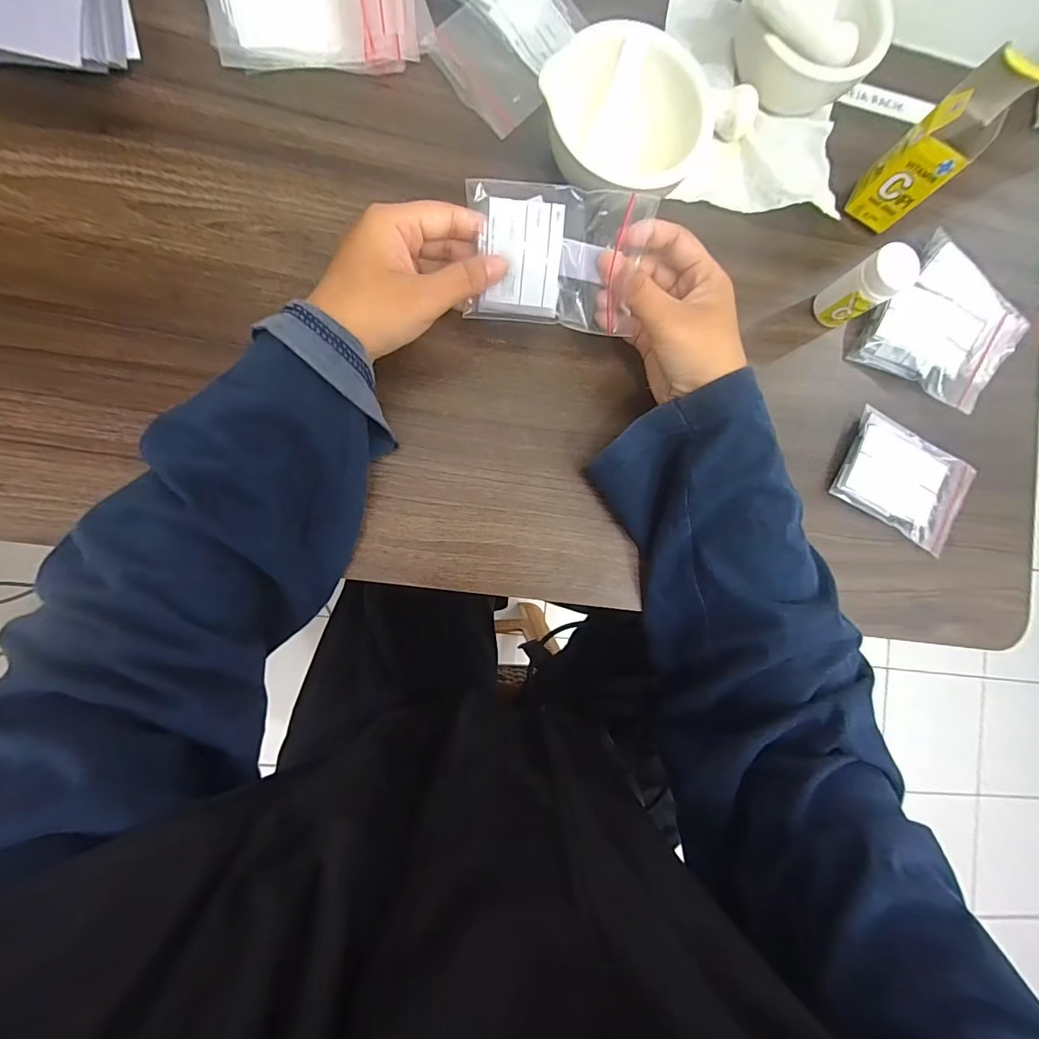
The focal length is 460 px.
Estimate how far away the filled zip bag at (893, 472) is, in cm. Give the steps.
Opposite edges: (846, 448), (957, 514)
True span ≈ 9.1 cm
Apparent span = sqrt((957 - 846)^2 + (514 - 448)^2) = 129 px
Distance = focal length * true span / apparent span = 460 * 9.1 / 129 = 32.4 cm
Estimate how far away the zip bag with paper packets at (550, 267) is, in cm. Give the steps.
Opposite edges: (466, 202), (659, 202)
True span ≈ 10.5 cm
Apparent span = 659 - 466 = 193 px
Distance = focal length * true span / apparent span = 460 * 10.5 / 193 = 25.0 cm
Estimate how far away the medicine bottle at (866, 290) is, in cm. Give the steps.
Opposite edges: (815, 320), (916, 253)
True span ≈ 8.0 cm
Apparent span = sqrt((916 - 815)^2 + (320 - 253)^2) = 121 px
Distance = focal length * true span / apparent span = 460 * 8.0 / 121 = 30.4 cm
